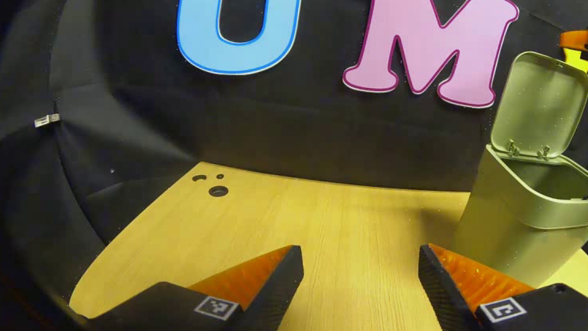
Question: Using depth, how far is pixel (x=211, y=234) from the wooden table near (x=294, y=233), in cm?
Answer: roughly 17.7 centimetres

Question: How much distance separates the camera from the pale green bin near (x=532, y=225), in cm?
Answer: The depth is 18.3 centimetres.

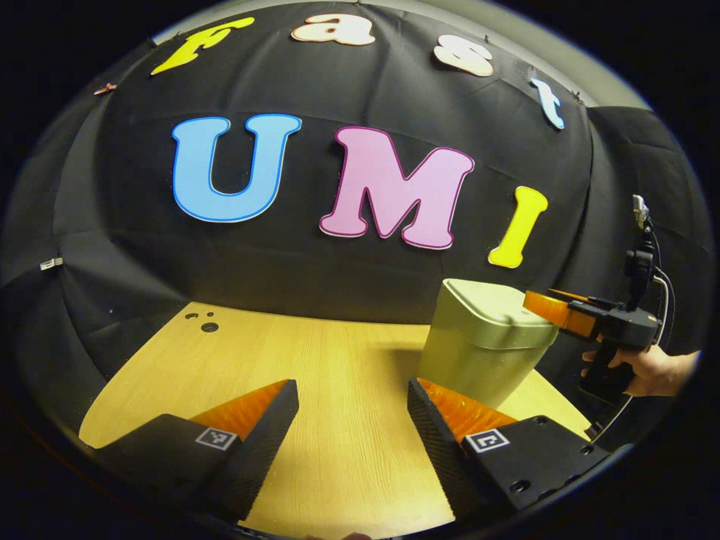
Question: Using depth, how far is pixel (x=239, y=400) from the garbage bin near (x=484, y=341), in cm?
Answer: roughly 30.8 centimetres

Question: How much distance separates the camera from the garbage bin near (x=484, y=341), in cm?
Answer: The depth is 29.0 centimetres.

